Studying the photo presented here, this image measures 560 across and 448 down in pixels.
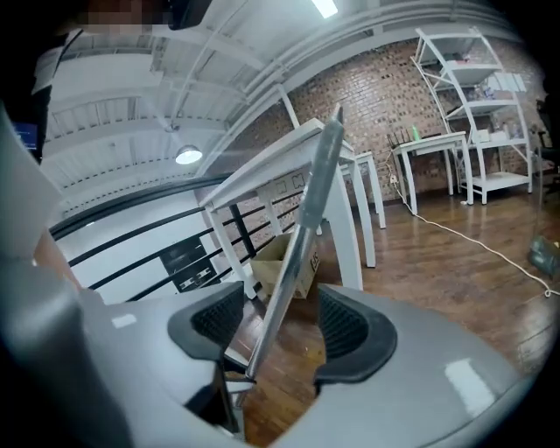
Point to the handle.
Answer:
(301,245)

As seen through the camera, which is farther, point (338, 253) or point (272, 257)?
point (272, 257)

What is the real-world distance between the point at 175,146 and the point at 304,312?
4.57 meters

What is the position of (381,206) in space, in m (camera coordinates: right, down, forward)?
(0.959, -0.135, 1.080)

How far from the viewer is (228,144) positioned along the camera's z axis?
3063mm

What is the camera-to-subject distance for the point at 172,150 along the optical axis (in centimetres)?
295.9

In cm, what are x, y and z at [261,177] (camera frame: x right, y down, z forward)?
(-6.1, -13.9, 40.5)

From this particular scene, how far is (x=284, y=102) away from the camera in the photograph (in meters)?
1.76

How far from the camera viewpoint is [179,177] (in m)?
4.58

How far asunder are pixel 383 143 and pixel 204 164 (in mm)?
4909

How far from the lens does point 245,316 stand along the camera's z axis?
0.73 m

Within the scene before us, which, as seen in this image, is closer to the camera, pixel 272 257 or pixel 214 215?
pixel 214 215

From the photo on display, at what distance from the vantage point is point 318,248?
1.28m

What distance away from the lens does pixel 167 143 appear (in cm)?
252.1

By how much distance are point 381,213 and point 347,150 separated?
94.7 cm

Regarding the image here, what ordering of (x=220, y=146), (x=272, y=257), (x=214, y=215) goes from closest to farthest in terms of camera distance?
(x=214, y=215) < (x=272, y=257) < (x=220, y=146)

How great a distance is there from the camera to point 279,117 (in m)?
2.06

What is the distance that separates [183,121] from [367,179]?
3650mm
